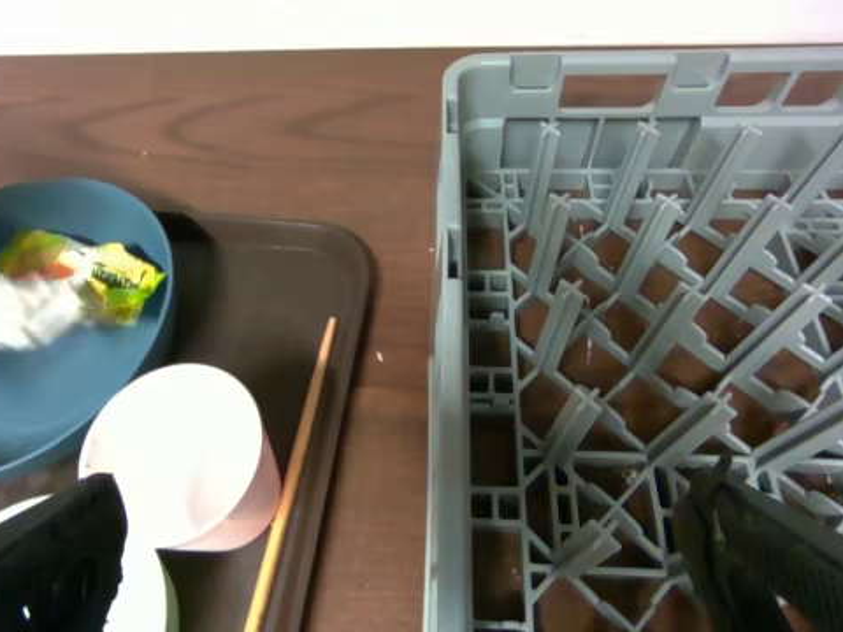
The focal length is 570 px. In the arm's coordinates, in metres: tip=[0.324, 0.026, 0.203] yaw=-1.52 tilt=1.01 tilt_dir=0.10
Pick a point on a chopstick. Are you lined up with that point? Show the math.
Chopstick: pixel (269, 564)
Where the gripper would land if lowered straight down: (424, 628)
Gap right in the picture: about -0.077 m
Gap up in the picture: about 0.028 m
Picture right, in the arm's axes = (cos(yaw), sin(yaw)) = (cos(-1.52), sin(-1.52)) = (0.051, -0.999)
Picture up, in the arm's axes = (-sin(yaw), cos(yaw)) = (0.999, 0.051)
Move = gap right * picture right + gap up * picture up = -0.077 * (0.051, -0.999) + 0.028 * (0.999, 0.051) = (0.024, 0.078) m
Goal = tip + move = (0.324, 0.026) + (0.024, 0.078) = (0.348, 0.104) m
Distance to move = sqrt(0.024^2 + 0.078^2) = 0.082 m
Lined up (within 0.02 m)? 0.082 >= 0.02, so no
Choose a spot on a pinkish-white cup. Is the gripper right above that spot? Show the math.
Pinkish-white cup: pixel (176, 439)
Where the gripper would land if lowered straight down: (424, 628)
Gap right in the picture: about -0.100 m
Gap up in the picture: about 0.063 m
Picture right, in the arm's axes = (cos(yaw), sin(yaw)) = (cos(-1.52), sin(-1.52)) = (0.051, -0.999)
Picture up, in the arm's axes = (-sin(yaw), cos(yaw)) = (0.999, 0.051)
Move = gap right * picture right + gap up * picture up = -0.100 * (0.051, -0.999) + 0.063 * (0.999, 0.051) = (0.058, 0.103) m
Goal = tip + move = (0.324, 0.026) + (0.058, 0.103) = (0.382, 0.129) m
Distance to move = sqrt(0.058^2 + 0.103^2) = 0.118 m
Lined up (within 0.02 m)? 0.118 >= 0.02, so no
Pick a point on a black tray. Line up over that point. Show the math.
Black tray: pixel (269, 274)
Where the gripper would land if lowered straight down: (424, 628)
Gap right in the picture: about -0.098 m
Gap up in the picture: about 0.208 m
Picture right, in the arm's axes = (cos(yaw), sin(yaw)) = (cos(-1.52), sin(-1.52)) = (0.051, -0.999)
Picture up, in the arm's axes = (-sin(yaw), cos(yaw)) = (0.999, 0.051)
Move = gap right * picture right + gap up * picture up = -0.098 * (0.051, -0.999) + 0.208 * (0.999, 0.051) = (0.203, 0.109) m
Goal = tip + move = (0.324, 0.026) + (0.203, 0.109) = (0.527, 0.135) m
Distance to move = sqrt(0.203^2 + 0.109^2) = 0.230 m
Lined up to begin with (within 0.02 m)? 0.230 >= 0.02, so no
